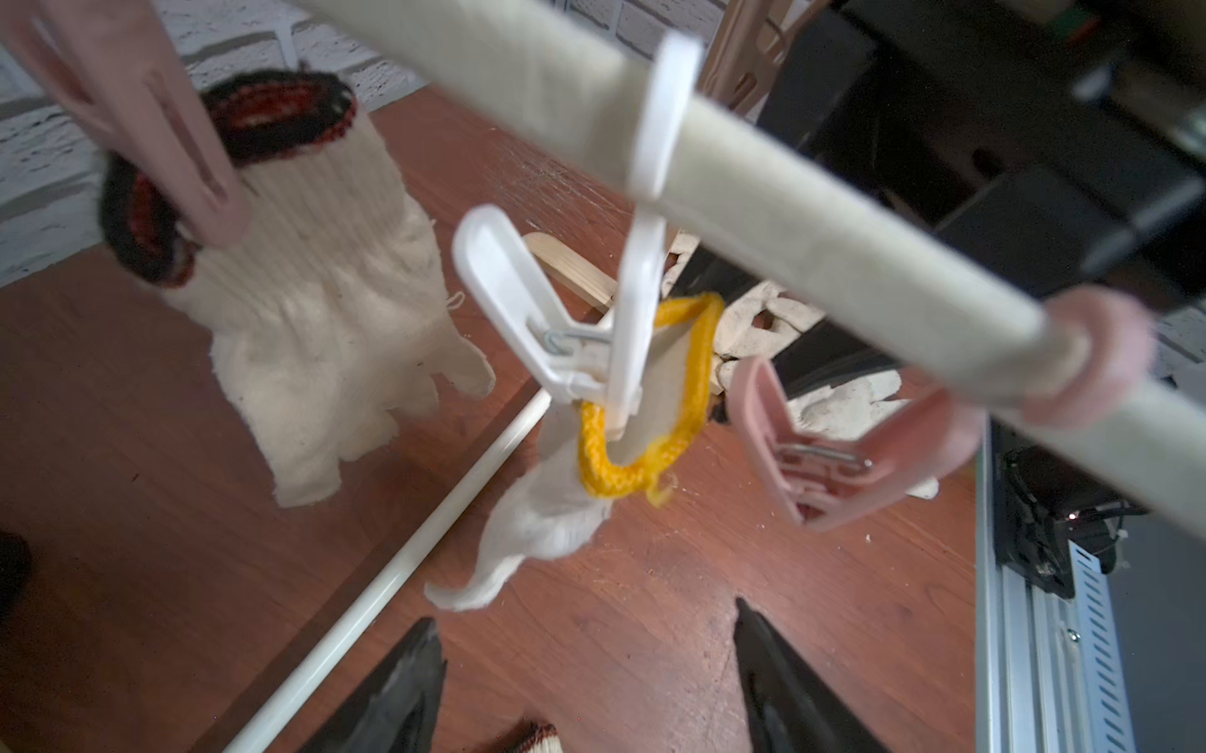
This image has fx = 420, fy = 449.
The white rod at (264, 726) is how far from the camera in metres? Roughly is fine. 0.19 metres.
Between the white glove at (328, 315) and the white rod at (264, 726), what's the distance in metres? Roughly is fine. 0.18 metres.
